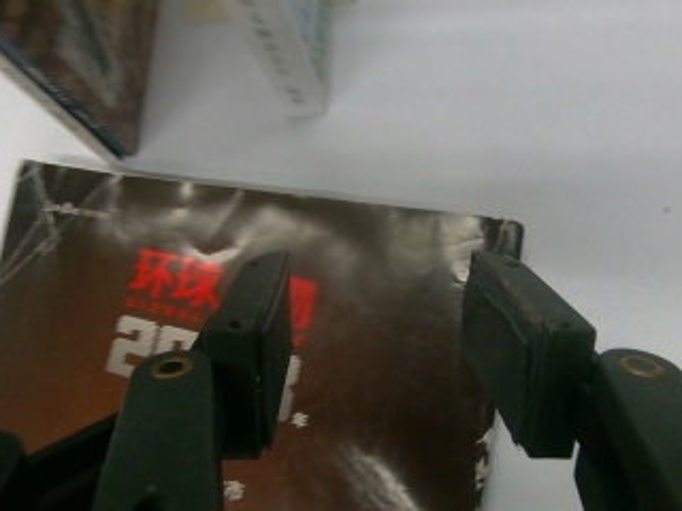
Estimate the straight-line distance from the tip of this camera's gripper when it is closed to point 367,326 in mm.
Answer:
49

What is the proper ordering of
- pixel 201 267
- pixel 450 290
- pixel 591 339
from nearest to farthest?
pixel 591 339 → pixel 450 290 → pixel 201 267

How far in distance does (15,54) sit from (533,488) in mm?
201

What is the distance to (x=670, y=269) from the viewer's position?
141 mm

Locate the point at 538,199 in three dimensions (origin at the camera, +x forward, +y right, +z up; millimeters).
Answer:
(156, 67, 19)

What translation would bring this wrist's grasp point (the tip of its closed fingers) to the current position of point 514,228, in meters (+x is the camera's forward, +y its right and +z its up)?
(0.040, 0.049, 0.015)

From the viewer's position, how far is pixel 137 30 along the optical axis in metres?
0.200

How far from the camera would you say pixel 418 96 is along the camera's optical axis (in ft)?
0.577

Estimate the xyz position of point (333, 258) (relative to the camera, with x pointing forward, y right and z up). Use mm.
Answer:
(166, -3, -1)

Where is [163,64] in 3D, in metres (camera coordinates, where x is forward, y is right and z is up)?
(0.212, -0.082, 0.088)

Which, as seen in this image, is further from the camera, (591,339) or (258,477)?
(258,477)

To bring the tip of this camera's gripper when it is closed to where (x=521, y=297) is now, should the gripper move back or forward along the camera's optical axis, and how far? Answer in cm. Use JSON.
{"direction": "back", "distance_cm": 3.5}

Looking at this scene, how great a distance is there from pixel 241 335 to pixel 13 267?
0.181 metres

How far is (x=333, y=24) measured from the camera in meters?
0.192

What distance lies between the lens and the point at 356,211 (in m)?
0.167

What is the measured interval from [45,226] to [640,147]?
0.232 meters

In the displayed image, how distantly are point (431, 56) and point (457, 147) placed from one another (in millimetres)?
40

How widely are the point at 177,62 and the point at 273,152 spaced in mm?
70

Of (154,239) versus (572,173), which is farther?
(154,239)

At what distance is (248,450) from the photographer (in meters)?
0.073

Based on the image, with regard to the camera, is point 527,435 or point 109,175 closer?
point 527,435

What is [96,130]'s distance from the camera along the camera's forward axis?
0.599 feet

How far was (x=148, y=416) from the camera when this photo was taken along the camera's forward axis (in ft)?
0.191

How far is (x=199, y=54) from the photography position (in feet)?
0.683

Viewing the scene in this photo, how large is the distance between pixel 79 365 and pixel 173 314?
4.5cm

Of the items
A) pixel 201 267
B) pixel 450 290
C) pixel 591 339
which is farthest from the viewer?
pixel 201 267

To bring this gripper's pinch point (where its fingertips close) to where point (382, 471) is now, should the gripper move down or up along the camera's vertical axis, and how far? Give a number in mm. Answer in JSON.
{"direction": "down", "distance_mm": 62}
